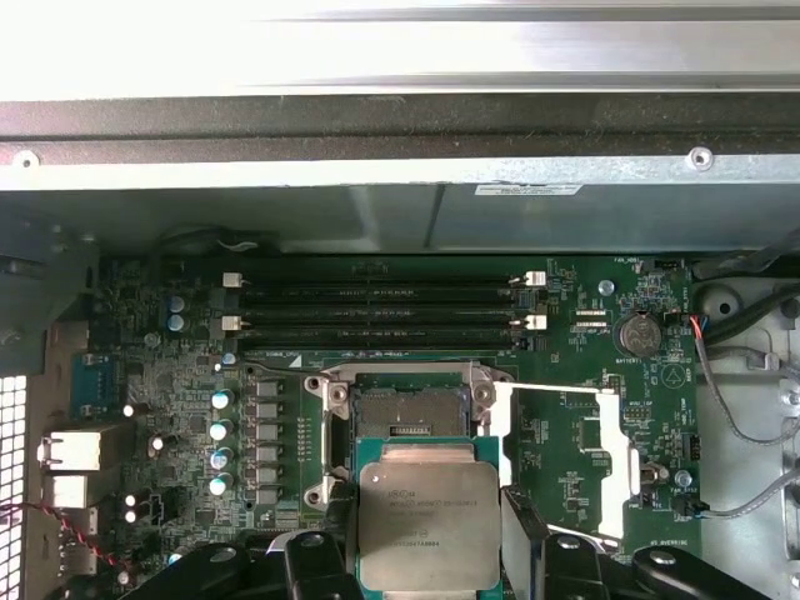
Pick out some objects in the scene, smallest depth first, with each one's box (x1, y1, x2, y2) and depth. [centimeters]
- metal CPU socket: [359, 444, 501, 591], 14.5 cm
- red and black wire: [0, 502, 128, 568], 22.1 cm
- gray cable: [695, 338, 800, 446], 22.5 cm
- cylindrical capacitor: [124, 489, 151, 508], 23.1 cm
- cylindrical capacitor: [150, 434, 178, 451], 23.2 cm
- cylindrical capacitor: [125, 502, 151, 524], 23.3 cm
- cylindrical capacitor: [122, 402, 151, 418], 23.3 cm
- cylindrical capacitor: [209, 472, 234, 496], 23.5 cm
- cylindrical capacitor: [210, 448, 234, 470], 23.5 cm
- cylindrical capacitor: [209, 419, 234, 441], 23.6 cm
- cylindrical capacitor: [211, 389, 235, 410], 23.7 cm
- cylindrical capacitor: [166, 314, 186, 332], 24.0 cm
- cylindrical capacitor: [168, 295, 186, 314], 24.3 cm
- black RAM slot: [238, 305, 529, 329], 24.6 cm
- green motherboard: [72, 256, 700, 575], 24.7 cm
- black RAM slot: [239, 285, 518, 308], 24.8 cm
- gray cable: [706, 346, 800, 384], 25.9 cm

